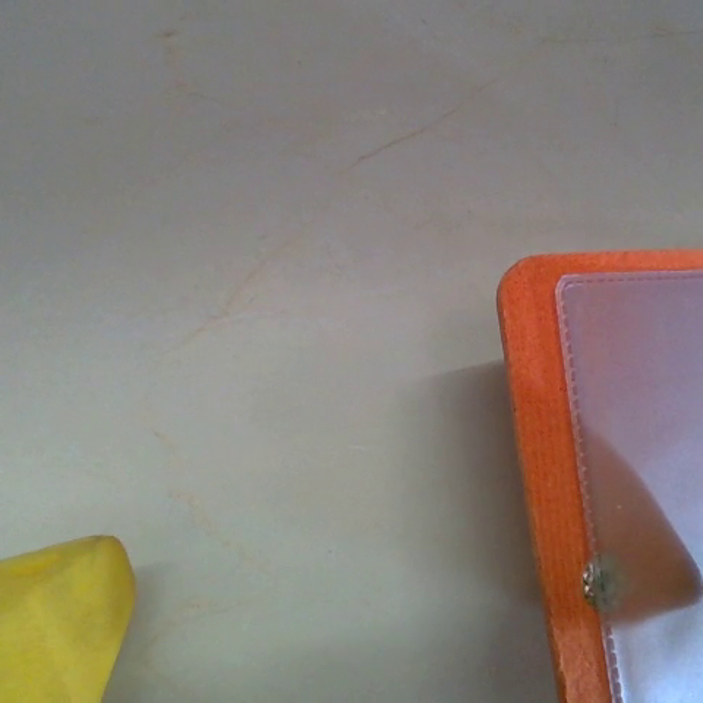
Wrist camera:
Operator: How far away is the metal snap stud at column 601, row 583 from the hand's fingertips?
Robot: 1.1 inches
